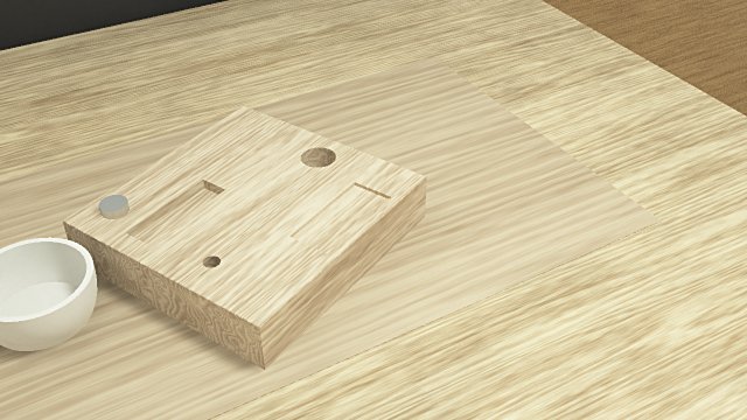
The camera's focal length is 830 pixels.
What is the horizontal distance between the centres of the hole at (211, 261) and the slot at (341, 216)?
Approx. 0.112 m

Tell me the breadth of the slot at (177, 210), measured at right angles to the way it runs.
Approx. 0.027 m

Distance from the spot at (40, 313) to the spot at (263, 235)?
Approx. 0.172 m

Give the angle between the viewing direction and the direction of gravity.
Approx. 52 deg

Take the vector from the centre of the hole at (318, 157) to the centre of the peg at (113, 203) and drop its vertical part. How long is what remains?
Approx. 0.180 m

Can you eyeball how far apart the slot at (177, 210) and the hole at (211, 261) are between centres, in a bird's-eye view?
Approx. 0.074 m

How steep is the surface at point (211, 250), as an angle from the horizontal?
Approx. 1 deg

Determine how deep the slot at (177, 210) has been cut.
Approx. 0.009 m

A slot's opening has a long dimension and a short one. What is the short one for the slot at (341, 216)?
Approx. 0.038 m

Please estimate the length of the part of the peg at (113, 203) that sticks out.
Approx. 0.008 m

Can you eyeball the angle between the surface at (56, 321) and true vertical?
Approx. 4 deg

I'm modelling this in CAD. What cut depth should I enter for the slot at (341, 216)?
Approx. 0.003 m

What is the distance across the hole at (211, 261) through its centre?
Approx. 0.014 m

